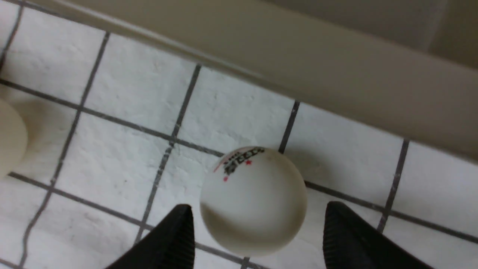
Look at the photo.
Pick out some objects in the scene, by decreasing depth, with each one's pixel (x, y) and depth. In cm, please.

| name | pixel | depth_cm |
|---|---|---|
| white ping pong ball | [14, 133] | 14.1 |
| white ping pong ball | [253, 200] | 10.9 |
| beige plastic box | [417, 82] | 6.0 |

